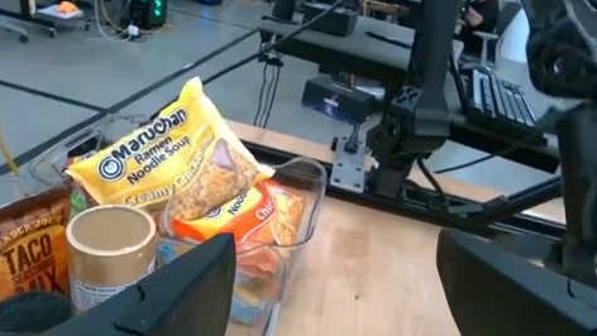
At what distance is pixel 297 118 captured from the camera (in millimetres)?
2993

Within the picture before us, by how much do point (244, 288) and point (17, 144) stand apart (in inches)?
86.91

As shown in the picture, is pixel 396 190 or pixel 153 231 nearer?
pixel 153 231

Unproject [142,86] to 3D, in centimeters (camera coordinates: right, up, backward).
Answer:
(-116.8, 60.9, -304.7)

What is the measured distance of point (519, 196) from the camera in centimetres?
57.7

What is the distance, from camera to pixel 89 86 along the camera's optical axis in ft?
9.340

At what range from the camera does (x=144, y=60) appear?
357.9 cm

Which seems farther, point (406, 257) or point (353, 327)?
point (406, 257)

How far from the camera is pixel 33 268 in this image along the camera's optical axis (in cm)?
29.6

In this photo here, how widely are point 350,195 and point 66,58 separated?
11.055 ft

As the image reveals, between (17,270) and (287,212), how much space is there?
0.744 ft

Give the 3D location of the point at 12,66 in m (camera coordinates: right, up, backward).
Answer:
(-2.048, 0.728, -2.886)

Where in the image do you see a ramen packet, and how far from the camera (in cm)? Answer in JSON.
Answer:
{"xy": [185, 162], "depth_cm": 37.3}

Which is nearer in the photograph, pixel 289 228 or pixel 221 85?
pixel 289 228

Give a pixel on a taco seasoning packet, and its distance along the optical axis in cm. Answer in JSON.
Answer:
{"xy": [14, 257], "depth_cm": 28.2}

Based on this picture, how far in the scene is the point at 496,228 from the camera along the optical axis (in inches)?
23.44

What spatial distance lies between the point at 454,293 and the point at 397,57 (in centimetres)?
89.6

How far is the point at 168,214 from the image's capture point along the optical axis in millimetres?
361

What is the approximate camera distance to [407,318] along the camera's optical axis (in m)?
0.426
